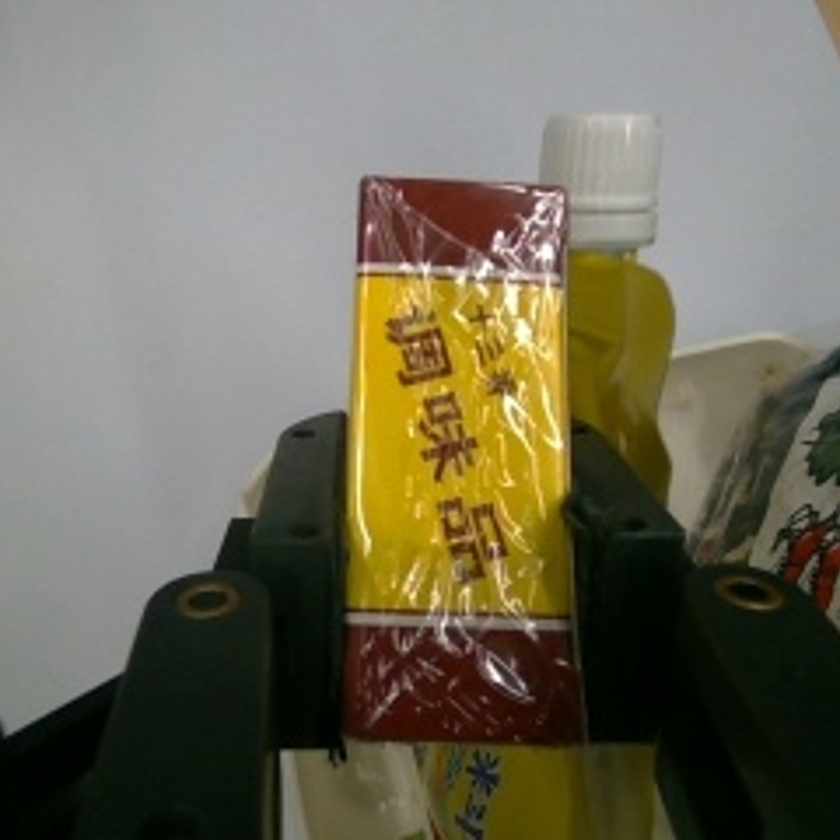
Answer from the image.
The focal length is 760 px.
Q: If the yellow seasoning pouch at x=460, y=652 and the white cap at x=600, y=148 swapped places, would the yellow seasoning pouch at x=460, y=652 look bigger to the camera afterward? Answer in JSON.
A: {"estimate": "no"}
Q: For the white cap at x=600, y=148 to be deleted by the crop, which half of the frame should be trimmed off, right or left? Answer in JSON.
A: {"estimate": "right"}
Q: To guide a person at the camera from the white cap at x=600, y=148 to the yellow seasoning pouch at x=460, y=652, do I say go right or left? Answer in JSON.
A: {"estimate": "left"}
